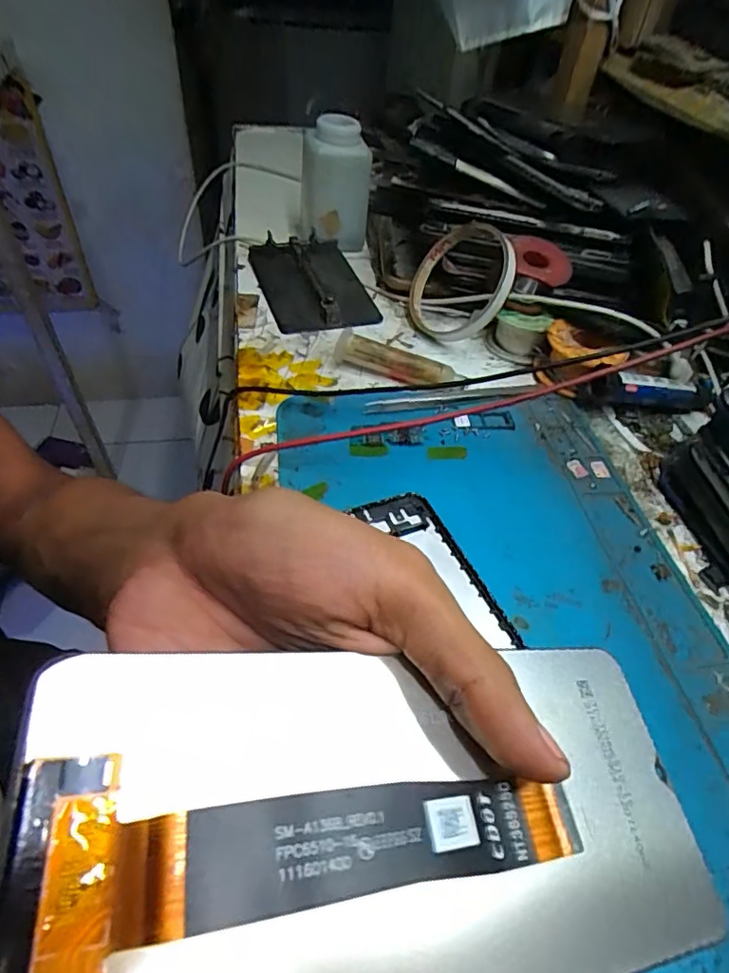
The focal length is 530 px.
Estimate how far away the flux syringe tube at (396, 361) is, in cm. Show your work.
Edges: (337, 341), (453, 381)
Real size ≈ 8.2 cm
Size in pixels = √((453 - 337)² + (381 - 341)²) = 123 px
Distance from the camera = focal length × real size / size in pixels = 530 × 8.2 / 123 = 35.3 cm
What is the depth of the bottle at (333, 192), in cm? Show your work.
Edges: (346, 115), (341, 251)
Real size ≈ 11.6 cm
Size in pixels = √((346 - 341)² + (251 - 115)²) = 136 px
Distance from the camera = focal length × real size / size in pixels = 530 × 11.6 / 136 = 45.2 cm
